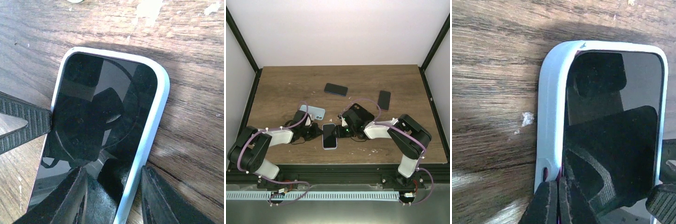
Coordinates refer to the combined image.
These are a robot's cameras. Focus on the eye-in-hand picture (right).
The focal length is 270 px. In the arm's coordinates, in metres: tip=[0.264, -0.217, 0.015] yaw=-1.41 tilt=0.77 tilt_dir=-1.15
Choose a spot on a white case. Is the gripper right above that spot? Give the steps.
White case: at (551, 110)
Going straight down, the gripper lands at: (537, 184)
Offset right in the picture ≈ 0.000 m
Offset up in the picture ≈ 0.030 m
Picture right, in the arm's axes = (cos(yaw), sin(yaw)) = (cos(-1.41), sin(-1.41)) = (0.160, -0.987)
Picture up, in the arm's axes = (-sin(yaw), cos(yaw)) = (0.987, 0.160)
Move = offset right * picture right + offset up * picture up = 0.000 * (0.160, -0.987) + 0.030 * (0.987, 0.160) = (0.030, 0.005) m
Target = tip + move = (0.264, -0.217) + (0.030, 0.005) = (0.294, -0.212) m
Distance to move = sqrt(0.030^2 + 0.005^2) = 0.030 m
Lined up (within 0.02 m)? 0.030 >= 0.02, so no
